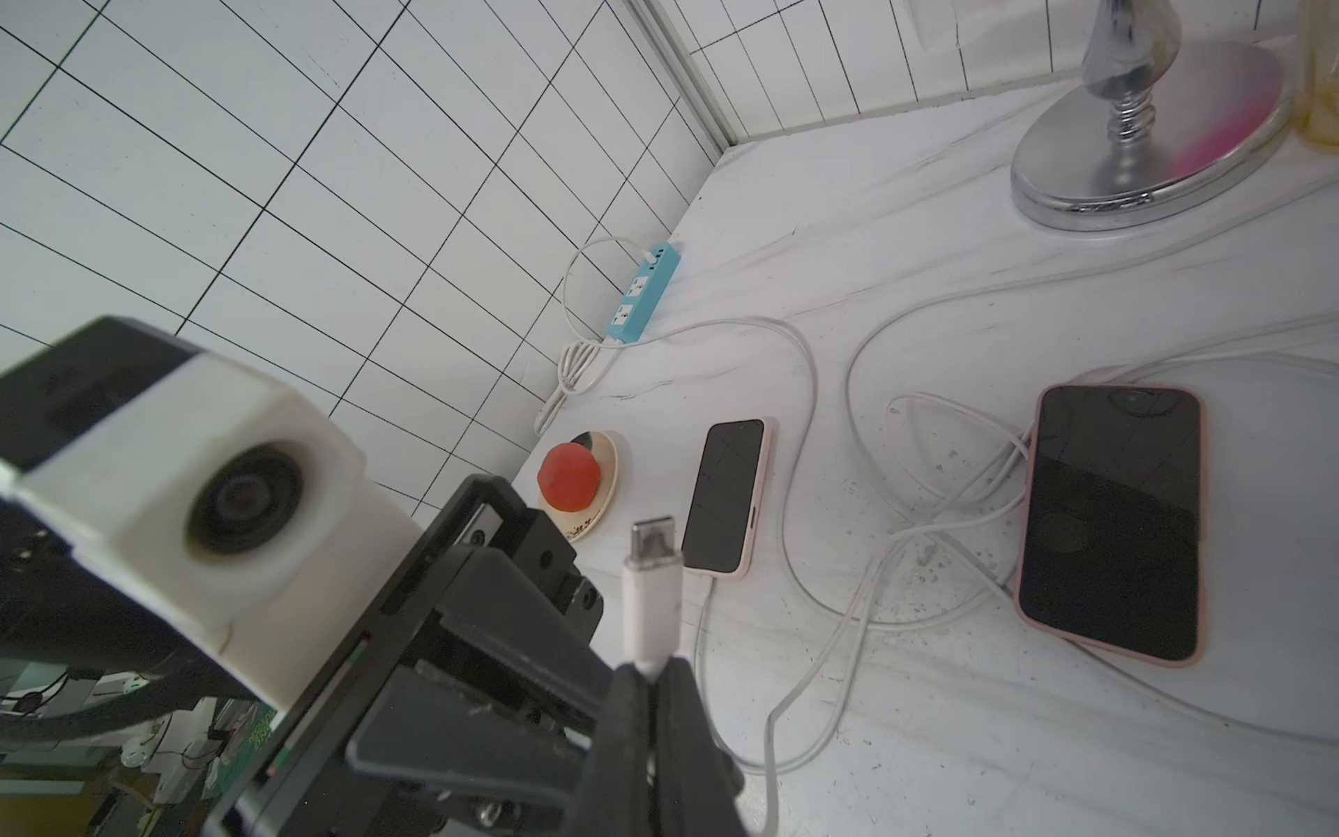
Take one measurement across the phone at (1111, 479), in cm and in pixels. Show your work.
Actual size: about 15.1 cm
Opposite edges: (1107, 649), (1114, 385)
Apparent size = sqrt((1114 - 1107)^2 + (649 - 385)^2) = 264 px
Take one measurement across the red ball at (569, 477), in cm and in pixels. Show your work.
Actual size: about 7.4 cm
Opposite edges: (542, 464), (596, 491)
Apparent size = sqrt((596 - 542)^2 + (491 - 464)^2) = 60 px
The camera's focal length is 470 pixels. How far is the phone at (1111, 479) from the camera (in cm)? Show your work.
Distance = focal length * actual size / apparent size = 470 * 15.1 / 264 = 26.9 cm
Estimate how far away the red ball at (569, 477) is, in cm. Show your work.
Distance = focal length * actual size / apparent size = 470 * 7.4 / 60 = 58.0 cm
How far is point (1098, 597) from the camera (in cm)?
25.9
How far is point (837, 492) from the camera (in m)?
0.397
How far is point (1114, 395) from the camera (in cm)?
29.6
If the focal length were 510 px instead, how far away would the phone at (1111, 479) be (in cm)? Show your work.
Distance = focal length * actual size / apparent size = 510 * 15.1 / 264 = 29.2 cm
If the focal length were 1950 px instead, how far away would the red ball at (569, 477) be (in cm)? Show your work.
Distance = focal length * actual size / apparent size = 1950 * 7.4 / 60 = 240.5 cm
